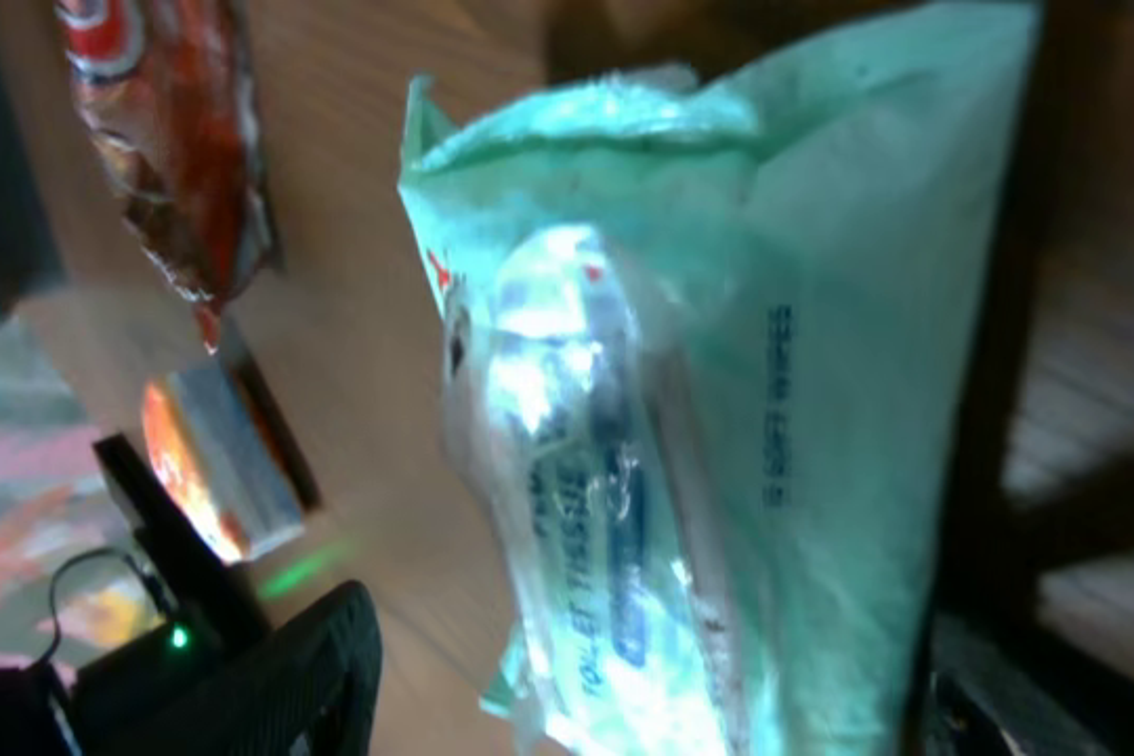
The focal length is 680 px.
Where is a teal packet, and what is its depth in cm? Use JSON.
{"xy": [704, 248], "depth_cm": 6.6}
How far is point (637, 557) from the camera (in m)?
0.08
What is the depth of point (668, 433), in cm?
6.9
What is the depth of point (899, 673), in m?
0.08
